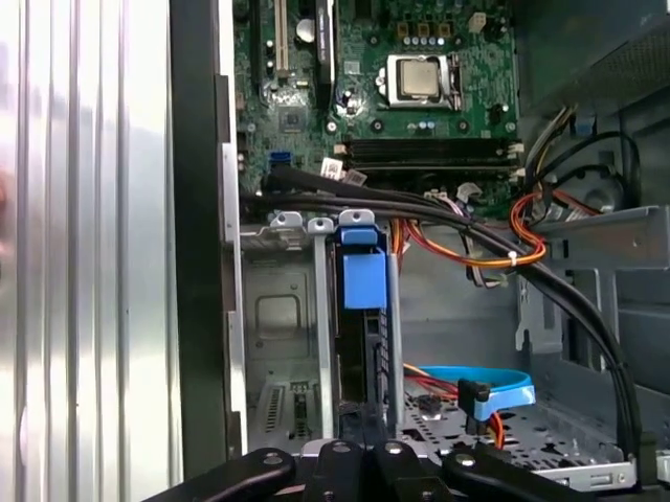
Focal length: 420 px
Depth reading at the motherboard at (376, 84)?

Around 35 cm.

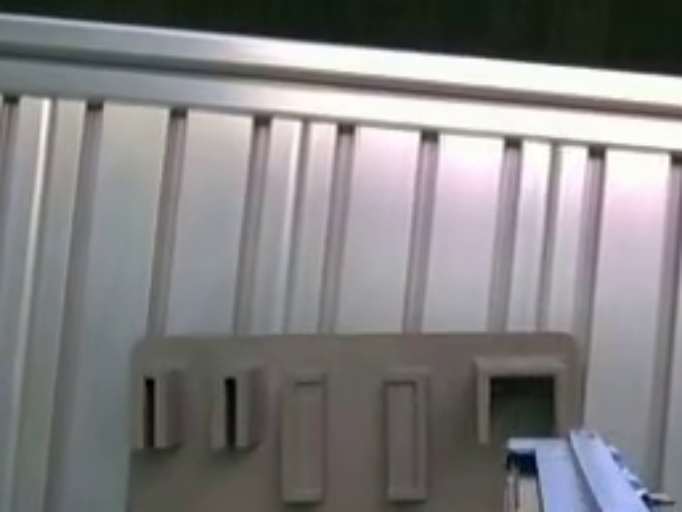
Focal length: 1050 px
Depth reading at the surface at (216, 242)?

Around 51 cm.

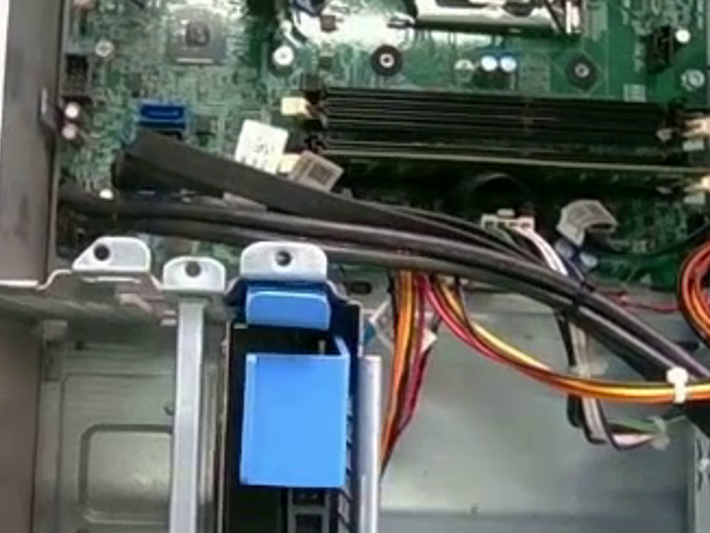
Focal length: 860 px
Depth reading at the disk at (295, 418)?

Around 17 cm.

